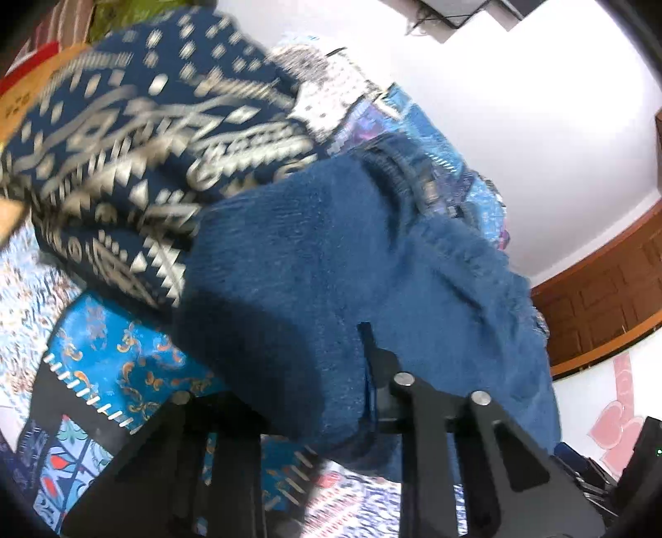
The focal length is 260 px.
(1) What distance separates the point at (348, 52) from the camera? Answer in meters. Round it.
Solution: 0.37
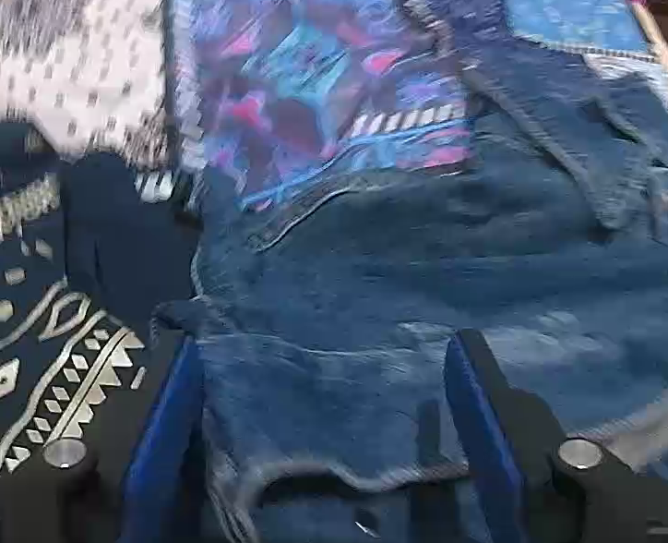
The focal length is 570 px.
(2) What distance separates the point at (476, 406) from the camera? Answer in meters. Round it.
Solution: 0.10
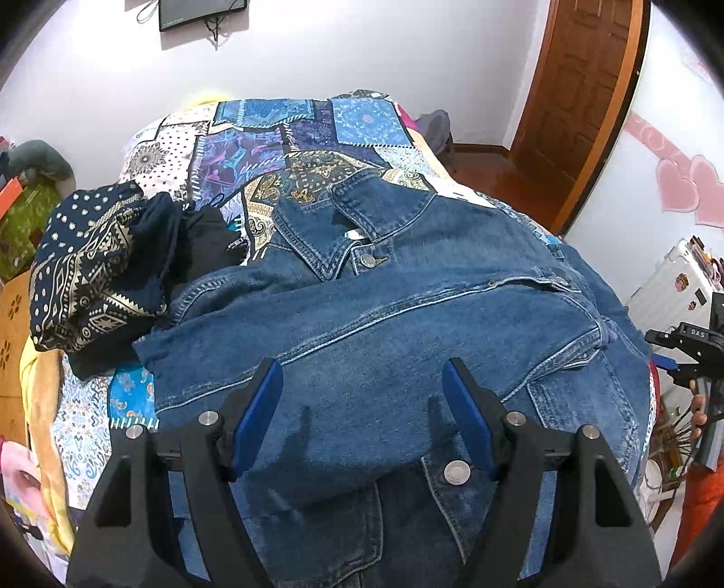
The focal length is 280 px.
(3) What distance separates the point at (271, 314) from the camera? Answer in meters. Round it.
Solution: 0.23
